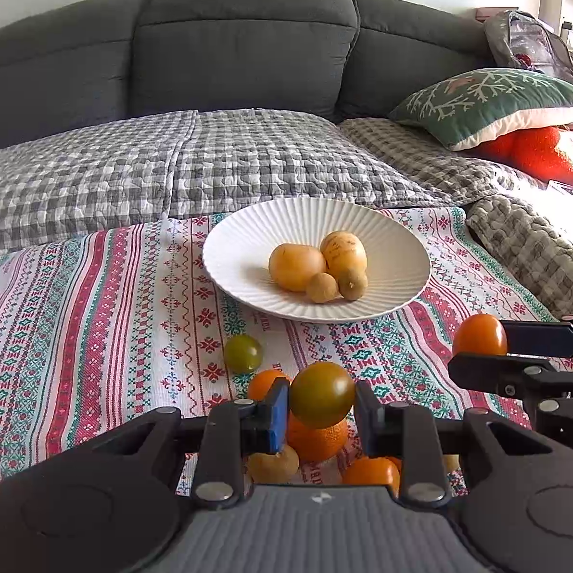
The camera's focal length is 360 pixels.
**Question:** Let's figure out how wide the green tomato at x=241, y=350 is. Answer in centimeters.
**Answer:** About 2.9 centimeters, judging by the image.

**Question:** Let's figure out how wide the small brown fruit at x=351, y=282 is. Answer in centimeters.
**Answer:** About 2.5 centimeters, judging by the image.

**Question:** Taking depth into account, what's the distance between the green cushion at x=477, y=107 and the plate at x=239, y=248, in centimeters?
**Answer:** Around 49.1 centimeters.

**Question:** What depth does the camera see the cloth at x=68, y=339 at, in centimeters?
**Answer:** Close to 25.1 centimeters.

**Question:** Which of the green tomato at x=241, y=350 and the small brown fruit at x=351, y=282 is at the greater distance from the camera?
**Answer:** It would be the small brown fruit.

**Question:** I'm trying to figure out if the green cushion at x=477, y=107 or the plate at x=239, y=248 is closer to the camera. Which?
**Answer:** The plate is closer.

